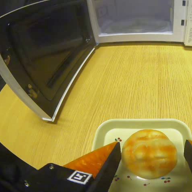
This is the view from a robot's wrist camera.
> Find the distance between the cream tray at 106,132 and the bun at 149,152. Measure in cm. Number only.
9.8
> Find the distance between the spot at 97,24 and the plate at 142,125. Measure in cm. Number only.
40.0
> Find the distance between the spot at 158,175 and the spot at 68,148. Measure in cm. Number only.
16.3
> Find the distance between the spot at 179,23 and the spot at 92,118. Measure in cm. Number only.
36.1
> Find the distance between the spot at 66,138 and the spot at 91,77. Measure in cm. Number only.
18.7
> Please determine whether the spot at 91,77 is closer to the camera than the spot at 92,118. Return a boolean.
False
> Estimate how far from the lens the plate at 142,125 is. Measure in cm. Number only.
19.2
